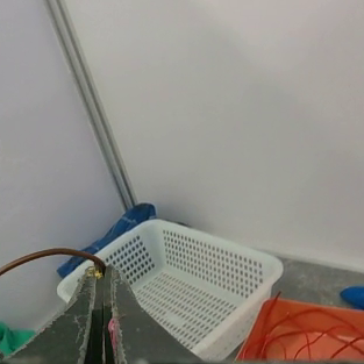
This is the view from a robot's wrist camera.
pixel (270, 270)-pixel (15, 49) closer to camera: Pixel (270, 270).
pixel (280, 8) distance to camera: 702 mm.
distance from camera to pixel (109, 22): 900 mm.
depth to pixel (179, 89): 886 mm.
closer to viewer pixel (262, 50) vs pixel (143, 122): Pixel (262, 50).
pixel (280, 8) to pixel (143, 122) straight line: 383 mm.
